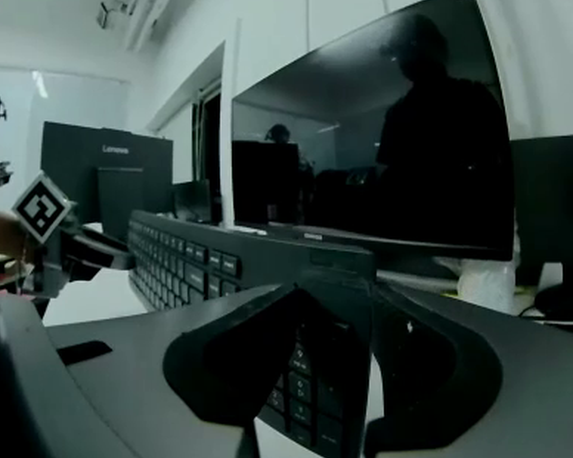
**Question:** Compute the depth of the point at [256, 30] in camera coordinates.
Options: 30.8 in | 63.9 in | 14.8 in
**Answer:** 30.8 in

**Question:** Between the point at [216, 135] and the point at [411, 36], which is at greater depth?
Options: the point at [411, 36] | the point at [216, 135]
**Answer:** the point at [216, 135]

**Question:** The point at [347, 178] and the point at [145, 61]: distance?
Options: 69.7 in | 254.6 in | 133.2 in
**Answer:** 133.2 in

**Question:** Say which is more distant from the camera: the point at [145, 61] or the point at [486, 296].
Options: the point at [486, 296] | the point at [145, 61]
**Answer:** the point at [145, 61]

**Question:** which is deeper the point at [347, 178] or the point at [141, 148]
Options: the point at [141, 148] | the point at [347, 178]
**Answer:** the point at [141, 148]

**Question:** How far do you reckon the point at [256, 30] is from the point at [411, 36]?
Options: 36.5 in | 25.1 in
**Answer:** 36.5 in

